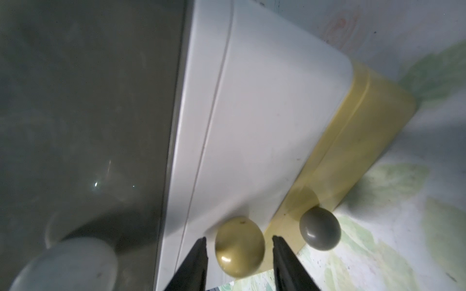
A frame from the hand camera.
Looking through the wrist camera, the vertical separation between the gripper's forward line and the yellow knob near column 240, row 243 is 1 centimetre up.
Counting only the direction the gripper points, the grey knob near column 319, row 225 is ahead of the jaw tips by 2 centimetres.
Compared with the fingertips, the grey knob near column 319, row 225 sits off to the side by 6 centimetres to the right.
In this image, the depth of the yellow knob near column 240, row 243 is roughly 8 centimetres.
